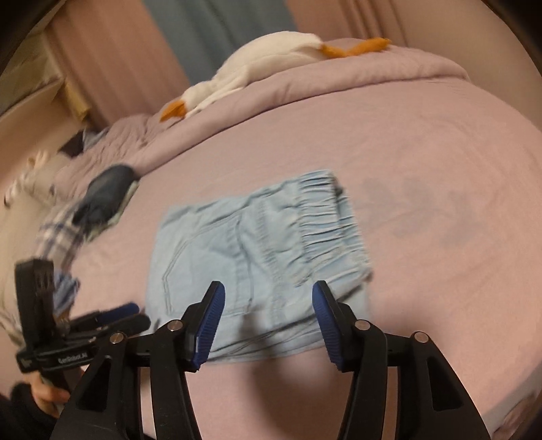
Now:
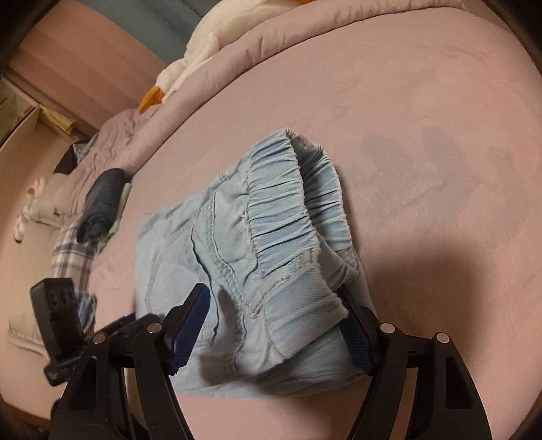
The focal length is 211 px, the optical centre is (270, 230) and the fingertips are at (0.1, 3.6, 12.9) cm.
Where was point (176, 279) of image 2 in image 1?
[206, 263]
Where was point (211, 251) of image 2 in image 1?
[263, 242]
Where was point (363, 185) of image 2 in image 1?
[360, 208]
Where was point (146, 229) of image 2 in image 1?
[172, 219]
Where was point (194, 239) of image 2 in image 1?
[239, 231]
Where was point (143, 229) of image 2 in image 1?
[169, 218]
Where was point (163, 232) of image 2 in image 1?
[192, 224]
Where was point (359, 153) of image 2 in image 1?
[359, 189]
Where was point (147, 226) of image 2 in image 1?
[174, 216]
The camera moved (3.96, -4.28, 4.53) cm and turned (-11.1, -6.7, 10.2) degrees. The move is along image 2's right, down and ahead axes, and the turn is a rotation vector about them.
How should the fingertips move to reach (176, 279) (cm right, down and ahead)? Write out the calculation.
Match in image 1: (206, 263)
Lens distortion: too large to triangulate
Depth by eye ≈ 15.8 cm
Right of the camera ≈ -7.7 cm
Down from the camera ≈ 4.1 cm
Offset = (right, down, depth) − fingertips = (-7.7, 4.1, 15.8) − (0.1, 3.6, 12.9) = (-7.8, 0.5, 2.9) cm
Between the fingers? no
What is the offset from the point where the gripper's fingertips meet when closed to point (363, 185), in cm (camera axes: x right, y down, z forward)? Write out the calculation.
Match in image 1: (360, 208)
Lens distortion: small
With the camera's turn undone = (360, 208) rotated by (11.1, 6.7, -10.2) degrees = (386, 143)
Shift in y = 143 − 185 = -42 px
Pixels from centre = 143 − 230 = -87 px
Depth = (focal length × move down − pixels from centre × move ahead) / shift = (211 × (-4.28) − (-87) × 4.53) / (-42) = (-903.08 − (-394.11)) / (-42) = -508.97 / (-42) = 12.1 cm
Right of the camera ≈ 5.9 cm
Down from the camera ≈ -2.8 cm
Offset = (right, down, depth) − fingertips = (5.9, -2.8, 12.1) − (0.1, 3.6, 12.9) = (5.8, -6.4, -0.8) cm
Between the fingers? no
